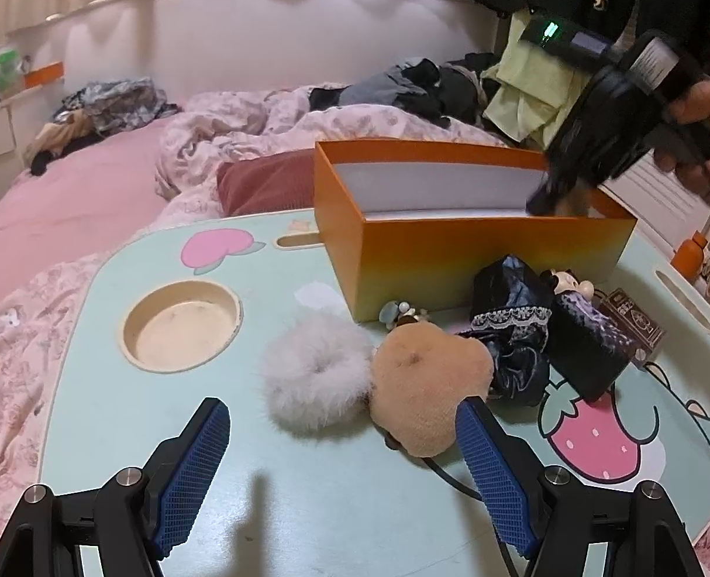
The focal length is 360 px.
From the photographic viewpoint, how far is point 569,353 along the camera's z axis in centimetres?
17.8

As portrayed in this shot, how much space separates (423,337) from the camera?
0.152m

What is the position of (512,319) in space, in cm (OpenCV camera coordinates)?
(7.6, 1.4, 16.2)

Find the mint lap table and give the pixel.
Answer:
[285, 541]

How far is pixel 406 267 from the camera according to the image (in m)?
0.187

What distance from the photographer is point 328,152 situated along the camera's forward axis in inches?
9.97

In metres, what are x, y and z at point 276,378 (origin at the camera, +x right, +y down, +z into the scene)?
(-0.034, 0.038, 0.148)

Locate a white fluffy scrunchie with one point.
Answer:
(317, 377)

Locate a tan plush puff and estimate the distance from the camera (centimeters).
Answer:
(428, 389), 13.9 centimeters

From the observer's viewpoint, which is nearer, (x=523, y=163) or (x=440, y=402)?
(x=440, y=402)

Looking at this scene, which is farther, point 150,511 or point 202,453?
point 202,453

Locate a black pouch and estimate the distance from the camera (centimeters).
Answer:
(586, 348), 16.7 centimeters

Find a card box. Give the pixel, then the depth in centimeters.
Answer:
(636, 319), 20.0 centimeters

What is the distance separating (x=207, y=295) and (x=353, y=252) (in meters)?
0.099

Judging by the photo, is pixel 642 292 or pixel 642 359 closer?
pixel 642 359

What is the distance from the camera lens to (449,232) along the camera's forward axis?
17.8cm

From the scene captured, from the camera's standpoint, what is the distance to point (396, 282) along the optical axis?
0.634 ft

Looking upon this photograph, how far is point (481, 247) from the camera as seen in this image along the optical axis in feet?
0.627

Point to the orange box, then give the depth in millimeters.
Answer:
(460, 254), 190 millimeters

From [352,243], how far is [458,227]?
0.055m

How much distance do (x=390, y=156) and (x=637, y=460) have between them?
10.79 inches

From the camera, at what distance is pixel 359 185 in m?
0.277

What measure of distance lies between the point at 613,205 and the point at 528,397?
20.3 cm
